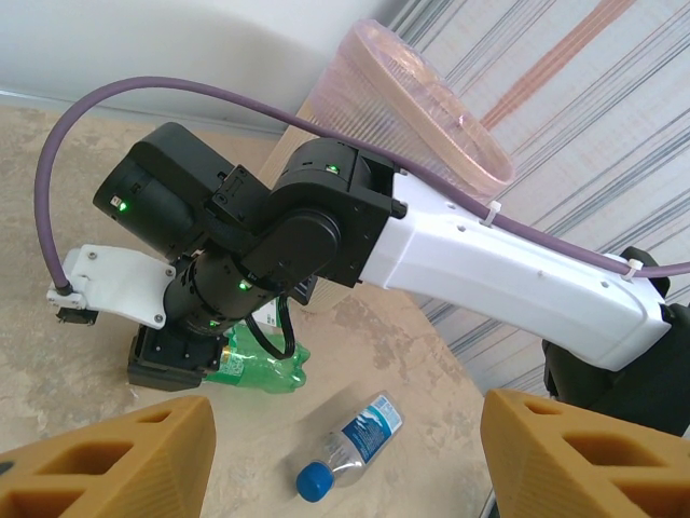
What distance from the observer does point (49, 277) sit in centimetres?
38.1

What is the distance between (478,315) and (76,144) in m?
0.708

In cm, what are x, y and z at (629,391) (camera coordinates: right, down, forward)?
(18.0, 8.4, 25.9)

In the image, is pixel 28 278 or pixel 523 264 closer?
pixel 523 264

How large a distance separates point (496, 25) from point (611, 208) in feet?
1.219

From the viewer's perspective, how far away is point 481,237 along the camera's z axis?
24.1 cm

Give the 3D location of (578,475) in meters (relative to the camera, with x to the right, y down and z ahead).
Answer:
(0.034, 0.031, 0.059)

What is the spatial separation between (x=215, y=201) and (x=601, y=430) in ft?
0.682

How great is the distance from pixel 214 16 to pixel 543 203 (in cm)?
61.9

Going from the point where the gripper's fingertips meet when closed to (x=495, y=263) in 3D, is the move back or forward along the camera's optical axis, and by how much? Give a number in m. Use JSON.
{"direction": "forward", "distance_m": 0.148}

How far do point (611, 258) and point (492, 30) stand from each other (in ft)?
1.989

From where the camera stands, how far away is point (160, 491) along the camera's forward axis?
0.228 ft

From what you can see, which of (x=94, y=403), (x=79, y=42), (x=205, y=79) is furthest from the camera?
(x=205, y=79)

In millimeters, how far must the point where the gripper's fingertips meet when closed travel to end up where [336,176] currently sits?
156

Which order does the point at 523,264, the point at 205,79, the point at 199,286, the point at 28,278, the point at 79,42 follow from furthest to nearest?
the point at 205,79
the point at 79,42
the point at 28,278
the point at 199,286
the point at 523,264

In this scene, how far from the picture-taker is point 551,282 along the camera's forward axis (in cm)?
24.3

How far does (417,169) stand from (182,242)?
0.154m

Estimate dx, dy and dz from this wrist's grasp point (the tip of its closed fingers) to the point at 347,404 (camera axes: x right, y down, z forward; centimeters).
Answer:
(0.8, 15.1, 43.3)

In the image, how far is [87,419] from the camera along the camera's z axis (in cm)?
33.3

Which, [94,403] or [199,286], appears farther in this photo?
[94,403]

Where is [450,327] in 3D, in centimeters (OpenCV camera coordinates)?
(22.1, 14.3, 84.7)

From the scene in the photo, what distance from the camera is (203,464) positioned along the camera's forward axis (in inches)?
3.50

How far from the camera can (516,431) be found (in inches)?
2.99

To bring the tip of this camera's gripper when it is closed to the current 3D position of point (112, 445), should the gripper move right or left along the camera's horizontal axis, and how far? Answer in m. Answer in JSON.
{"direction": "left", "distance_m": 0.040}

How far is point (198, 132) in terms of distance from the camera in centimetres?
67.6

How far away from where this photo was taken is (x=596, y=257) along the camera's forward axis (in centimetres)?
26.3

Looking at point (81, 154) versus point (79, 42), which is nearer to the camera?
point (81, 154)
